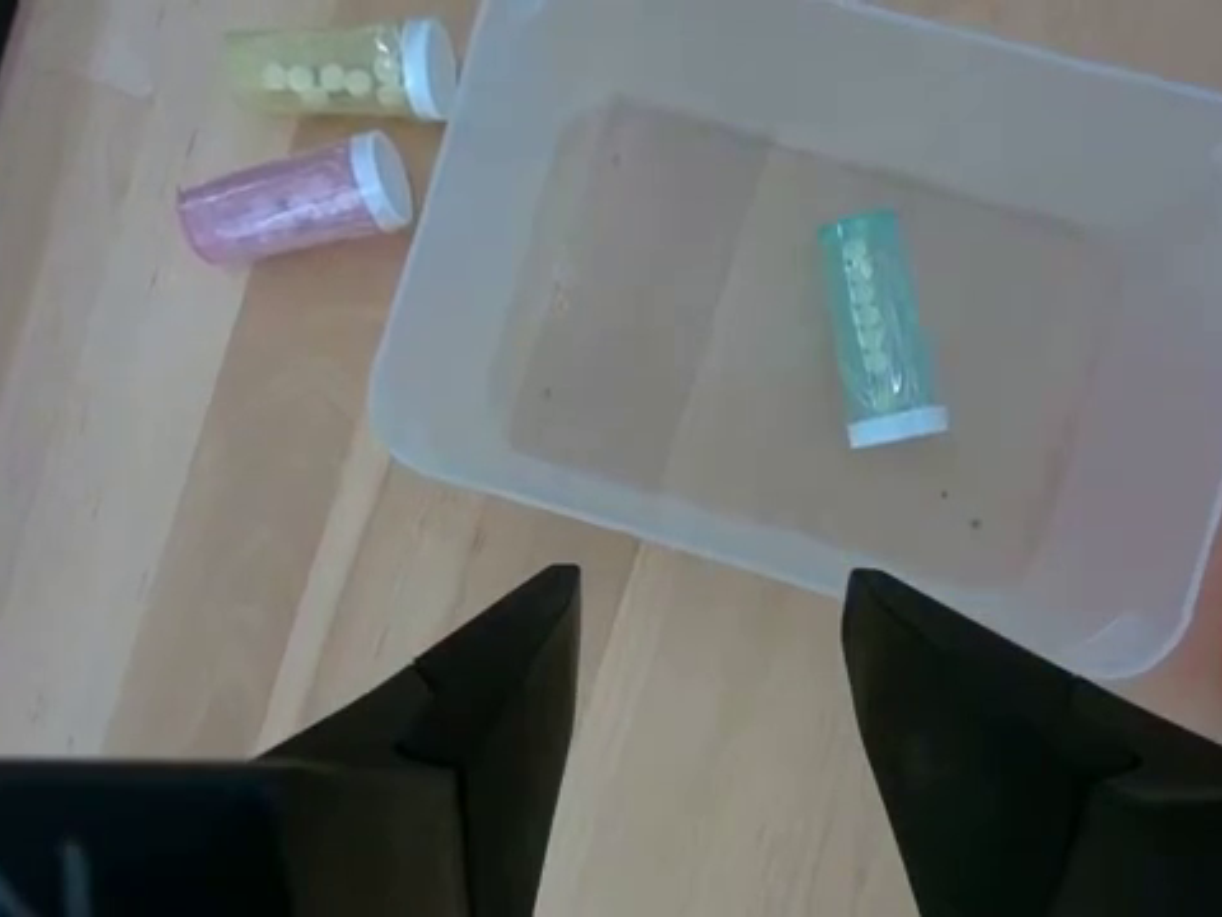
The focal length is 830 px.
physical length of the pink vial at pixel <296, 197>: 0.067 m.
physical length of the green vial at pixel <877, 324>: 0.064 m.
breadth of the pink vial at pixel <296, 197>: 0.025 m.
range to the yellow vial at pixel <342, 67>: 0.241 m.
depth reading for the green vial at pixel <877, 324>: 0.223 m.
